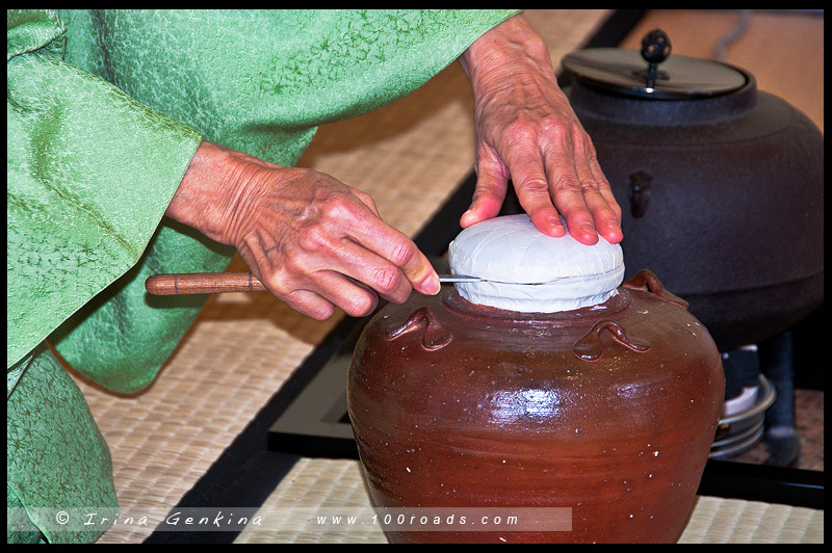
- The kettle lid at (653,71) is further than the white paper seal at (534,266) by how much? Tell me briefly.
- Around 0.37 m, I think.
- Which one is closer up, pixel (788,274) or pixel (572,165)? Answer in a sentence.
- Pixel (572,165) is closer.
- Quick one: depth of the brown ceramic jar at (538,412)? Tell me briefly.
- Maybe 1.15 m.
- Which one is deeper in the image, the wooden handle at (203,283) or pixel (193,461)? Tell me briefly.
- Probably pixel (193,461).
- How far away from the viewer does pixel (559,462) sit? Tell me briefly.
- Roughly 1.15 m.
- Measure the straight-line distance from the kettle lid at (653,71) to the white paper seal at (534,266). Tell me briefly.
- About 0.43 m, straight-line.
- What's the length of the vector from the brown ceramic jar at (538,412) to the wooden handle at (203,283)? Tell me briefly.
- Close to 0.26 m.
